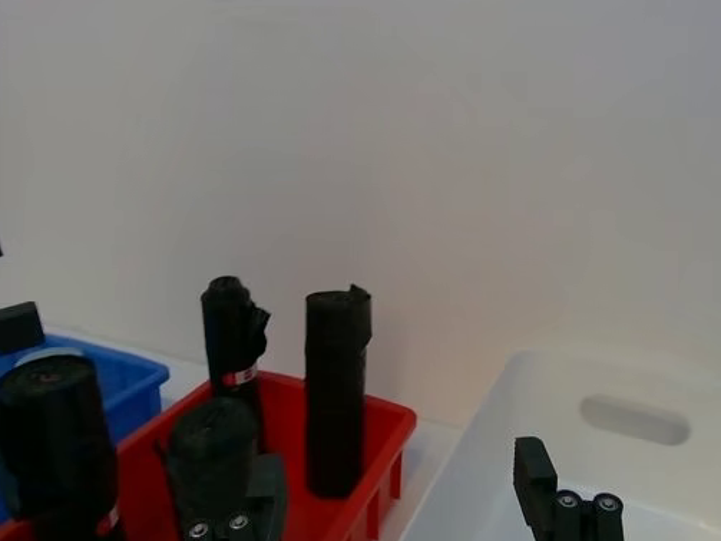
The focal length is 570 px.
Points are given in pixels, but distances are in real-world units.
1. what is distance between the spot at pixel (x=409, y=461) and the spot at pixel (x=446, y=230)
21 centimeters.
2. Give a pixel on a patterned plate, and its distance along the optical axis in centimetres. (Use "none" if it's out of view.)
none
